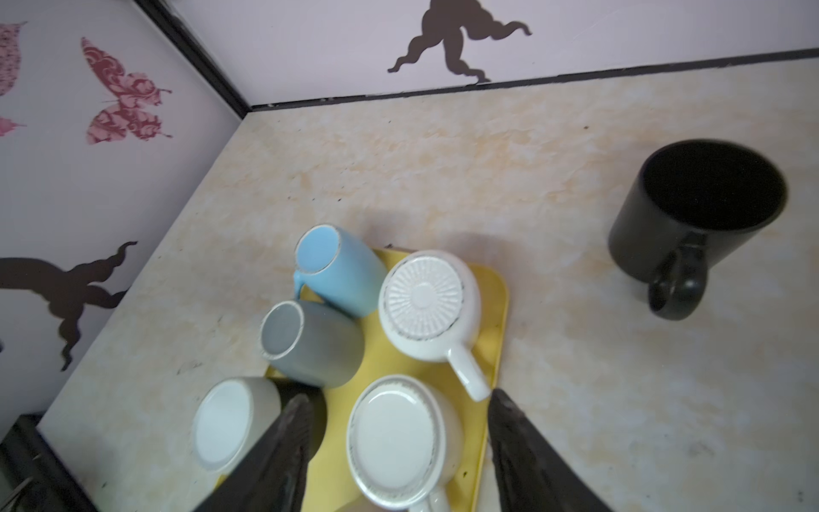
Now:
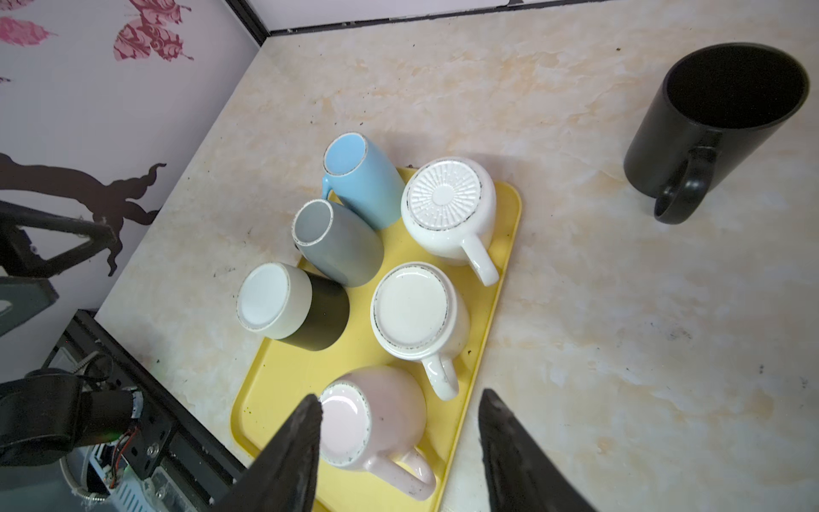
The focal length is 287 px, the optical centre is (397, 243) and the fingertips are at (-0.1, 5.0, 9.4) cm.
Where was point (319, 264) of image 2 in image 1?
[289, 374]
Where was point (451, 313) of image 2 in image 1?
[439, 446]
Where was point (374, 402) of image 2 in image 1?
out of view
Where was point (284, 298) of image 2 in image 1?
[244, 429]
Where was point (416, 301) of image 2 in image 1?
[398, 430]
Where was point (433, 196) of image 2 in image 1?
[412, 297]
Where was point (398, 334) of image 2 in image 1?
[378, 475]
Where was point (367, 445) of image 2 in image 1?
out of view
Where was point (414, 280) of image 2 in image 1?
[395, 403]
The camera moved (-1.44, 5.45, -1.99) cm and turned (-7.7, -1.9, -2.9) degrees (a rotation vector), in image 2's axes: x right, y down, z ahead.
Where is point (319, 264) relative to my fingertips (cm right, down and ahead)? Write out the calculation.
Match in image 1: (289, 374)
Lens distortion: small, but non-square pixels can throw off triangulation
Depth by eye ≈ 32.1 cm
Right of the camera ≈ -8.8 cm
Down from the camera ≈ 2.2 cm
Offset = (right, down, depth) - fingertips = (-8.8, 2.2, 32.1) - (-0.1, 5.0, 9.4) = (-8.7, -2.8, 22.7) cm
Between the fingers? no
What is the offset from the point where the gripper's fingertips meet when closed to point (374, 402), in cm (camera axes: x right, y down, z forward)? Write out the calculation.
Match in image 1: out of view, so can't triangulate
Depth by eye ≈ 22.1 cm
Right of the camera ≈ -1.8 cm
Down from the camera ≈ 11.5 cm
Offset = (right, down, depth) - fingertips = (-1.8, 11.5, 22.1) - (-0.1, 5.0, 9.4) = (-1.7, 6.5, 12.7) cm
Between the fingers? no
